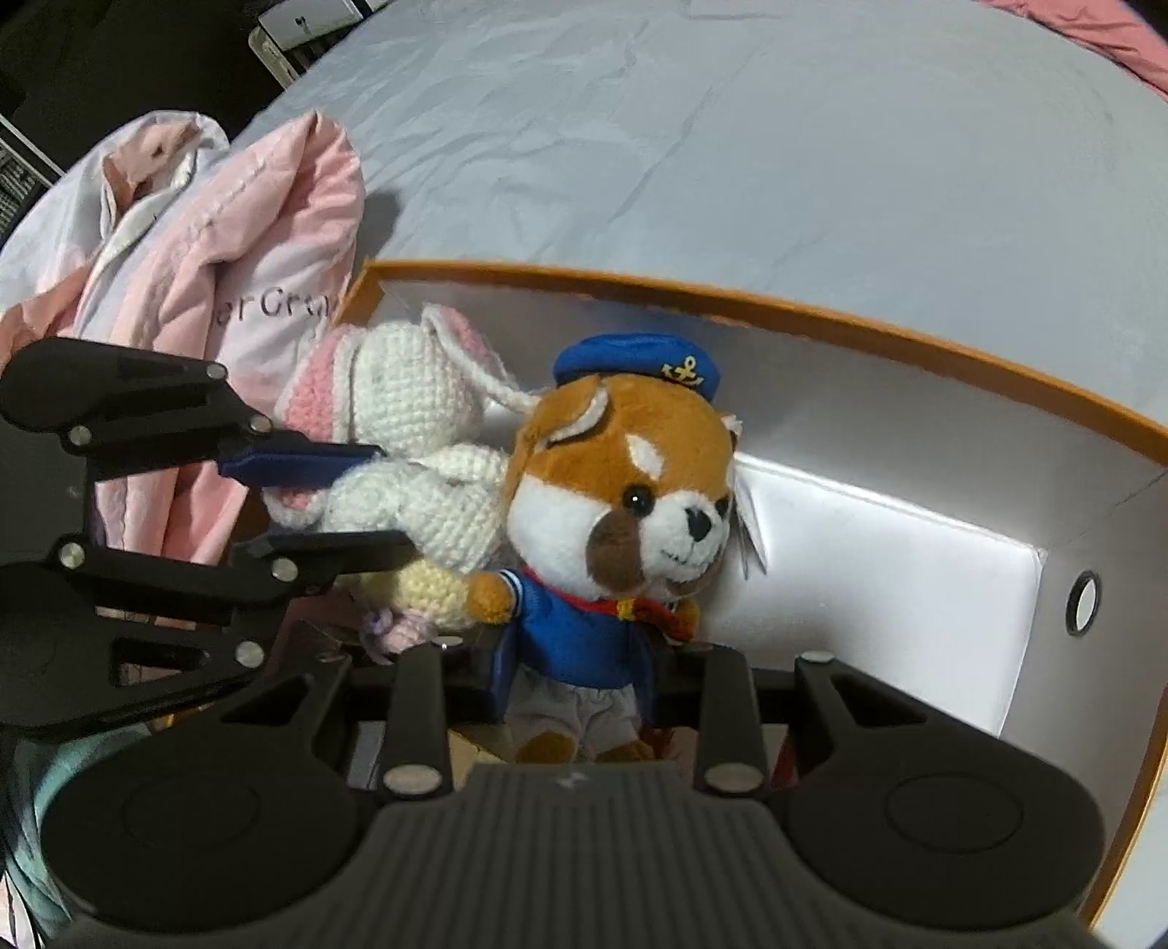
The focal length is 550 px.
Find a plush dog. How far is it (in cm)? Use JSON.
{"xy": [614, 526], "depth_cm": 12.5}
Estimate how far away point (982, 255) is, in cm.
23.5
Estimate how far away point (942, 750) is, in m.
0.054
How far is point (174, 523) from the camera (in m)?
0.307
